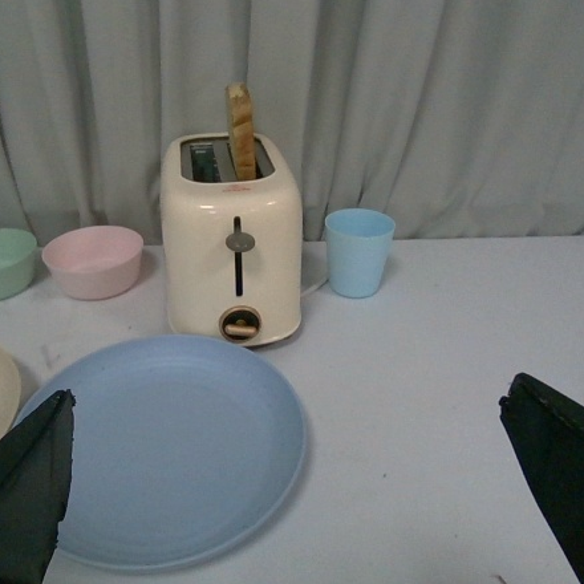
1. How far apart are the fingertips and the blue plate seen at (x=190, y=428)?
That's about 36.3 centimeters.
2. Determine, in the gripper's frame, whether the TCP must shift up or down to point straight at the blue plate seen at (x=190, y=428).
It's down in the gripper's frame.
